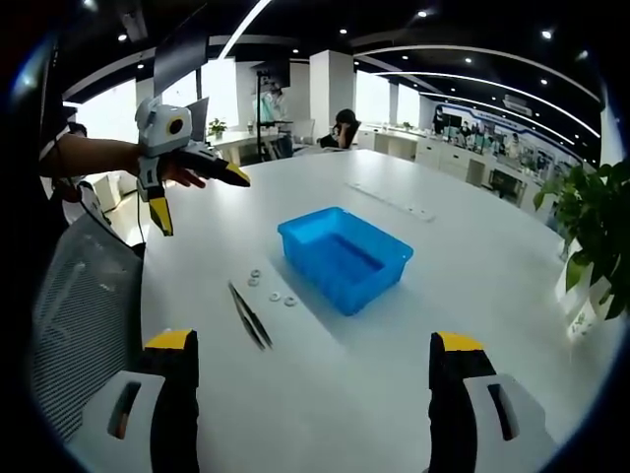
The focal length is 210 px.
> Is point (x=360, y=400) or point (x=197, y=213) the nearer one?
Point (x=360, y=400).
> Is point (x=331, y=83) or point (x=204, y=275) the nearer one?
Point (x=204, y=275).
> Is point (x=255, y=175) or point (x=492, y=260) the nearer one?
Point (x=492, y=260).
